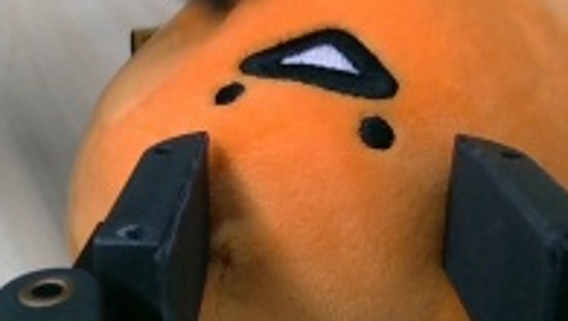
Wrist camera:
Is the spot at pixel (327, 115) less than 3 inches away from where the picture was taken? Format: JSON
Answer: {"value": false}
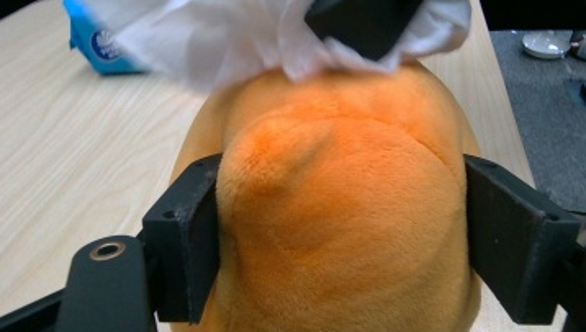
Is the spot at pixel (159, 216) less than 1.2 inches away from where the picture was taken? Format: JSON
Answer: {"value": false}
